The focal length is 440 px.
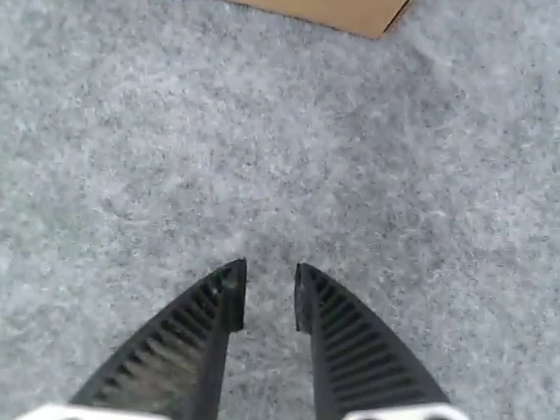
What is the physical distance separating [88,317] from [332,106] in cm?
10.7

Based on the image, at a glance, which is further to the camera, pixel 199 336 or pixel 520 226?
pixel 520 226

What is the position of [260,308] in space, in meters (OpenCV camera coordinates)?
(-0.006, 0.032, 0.145)

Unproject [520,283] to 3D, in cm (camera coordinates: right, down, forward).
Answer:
(8.9, 2.7, 16.2)

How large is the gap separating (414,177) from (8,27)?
0.145 metres

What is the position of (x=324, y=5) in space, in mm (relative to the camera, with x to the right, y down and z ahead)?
(15, -70, 152)

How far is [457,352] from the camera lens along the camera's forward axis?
0.154 m

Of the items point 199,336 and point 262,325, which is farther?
point 262,325

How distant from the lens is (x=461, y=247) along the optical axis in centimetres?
16.0

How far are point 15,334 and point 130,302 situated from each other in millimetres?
32

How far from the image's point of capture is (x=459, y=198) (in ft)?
0.535

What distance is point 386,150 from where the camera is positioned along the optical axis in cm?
16.2

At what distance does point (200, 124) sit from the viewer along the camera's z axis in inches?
5.98

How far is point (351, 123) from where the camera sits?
0.529ft

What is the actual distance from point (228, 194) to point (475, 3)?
5.09 inches

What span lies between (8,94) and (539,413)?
0.681 feet

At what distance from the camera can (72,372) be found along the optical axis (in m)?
0.133

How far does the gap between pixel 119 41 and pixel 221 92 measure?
3.7 cm

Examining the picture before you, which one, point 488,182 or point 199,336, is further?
point 488,182

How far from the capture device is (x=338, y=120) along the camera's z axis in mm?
161

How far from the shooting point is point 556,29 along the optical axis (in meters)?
0.185
